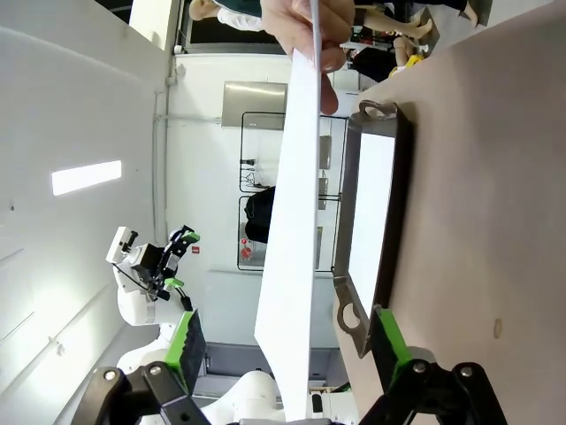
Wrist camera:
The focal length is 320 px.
Compute the depth of point (462, 96) in camera coordinates.
Options: 0.57m | 0.26m | 0.85m | 0.38m
=> 0.26m
i need the depth for point (37, 96)
Options: 0.29m | 0.90m | 1.59m | 0.51m
=> 1.59m
Tell me if point (254, 299) is nearer to the camera than 10m.
Options: No | Yes
=> Yes
Depth order question: does point (72, 90) come after point (71, 31) going away from the camera?
Options: No | Yes
=> Yes
Depth reading at point (199, 144)?
Options: 1.02m | 2.58m | 4.10m | 1.62m
=> 4.10m
